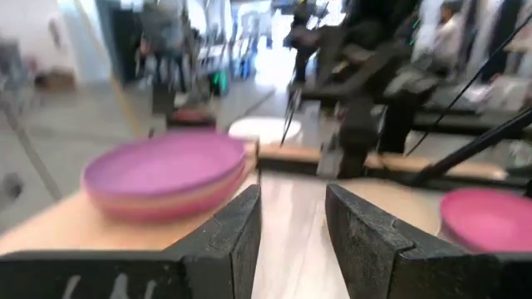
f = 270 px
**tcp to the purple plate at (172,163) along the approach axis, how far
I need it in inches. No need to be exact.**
Around 10 inches forward.

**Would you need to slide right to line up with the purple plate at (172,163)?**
No.

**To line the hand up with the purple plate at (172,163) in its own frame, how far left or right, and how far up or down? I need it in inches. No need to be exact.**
Move 6 inches left and 4 inches down.

